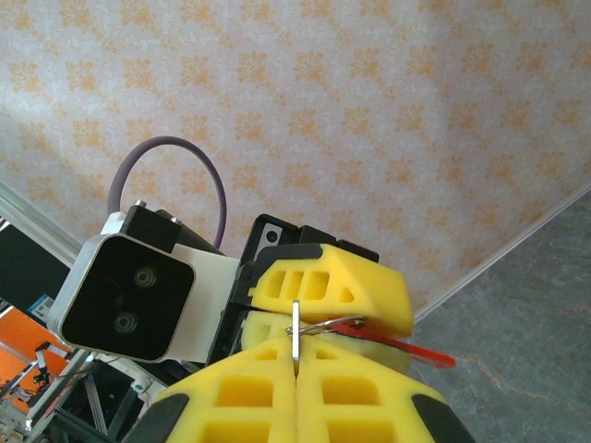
Q1. The key at (295, 334) further away than the point at (540, 77)? Reply YES or NO.
A1. NO

Q2. Say which is nearer to the lens: the point at (546, 173) or the point at (271, 366).
A2. the point at (271, 366)

Q3. how about the point at (43, 162), is it farther than 1000mm from the camera
Reply YES or NO.
A3. NO

Q4. Does the gap between the lens and the point at (383, 202) exceed 2000mm? Reply YES or NO.
A4. NO

Q5. Depth difference? the point at (88, 37) vs. the point at (361, 321). Measure in mm.
A5. 466mm

